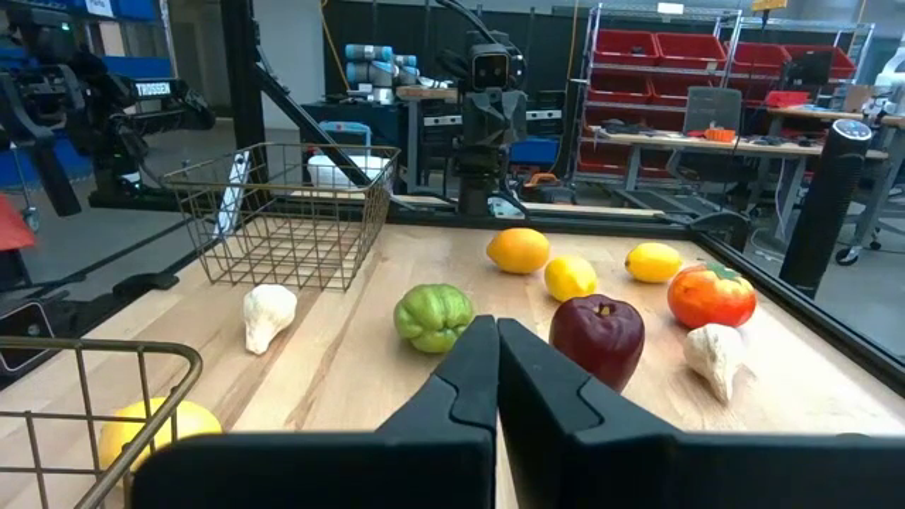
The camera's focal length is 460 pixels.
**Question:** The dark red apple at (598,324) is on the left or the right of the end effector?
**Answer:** right

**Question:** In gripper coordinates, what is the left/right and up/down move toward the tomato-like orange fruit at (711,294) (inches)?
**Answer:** right: 9.5 in, then down: 5.4 in

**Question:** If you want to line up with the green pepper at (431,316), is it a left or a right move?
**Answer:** left

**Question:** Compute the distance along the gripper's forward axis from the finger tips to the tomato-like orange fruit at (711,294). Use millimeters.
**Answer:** 314 mm

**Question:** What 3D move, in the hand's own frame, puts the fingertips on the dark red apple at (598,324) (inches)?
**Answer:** right: 3.6 in, then down: 4.2 in, then forward: 7.8 in

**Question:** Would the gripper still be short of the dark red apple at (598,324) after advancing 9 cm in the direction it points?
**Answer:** yes

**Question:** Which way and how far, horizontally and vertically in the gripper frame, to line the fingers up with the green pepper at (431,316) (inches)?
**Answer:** left: 1.3 in, then down: 5.0 in

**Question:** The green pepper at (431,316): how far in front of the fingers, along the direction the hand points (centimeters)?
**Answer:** 24.8 cm

